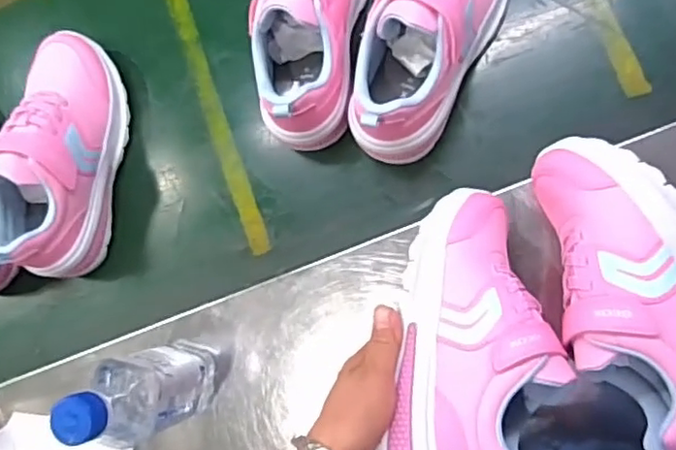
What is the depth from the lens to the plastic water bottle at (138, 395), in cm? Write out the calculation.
Opposite edges: (57, 441), (218, 351)
True span parallel to the image plane: about 14.1 cm
Apparent span = sqrt((218 - 57)^2 + (441 - 351)^2) = 184 px
Focal length: about 630 px
Distance = focal length * true span / apparent span = 630 * 14.1 / 184 = 48.3 cm
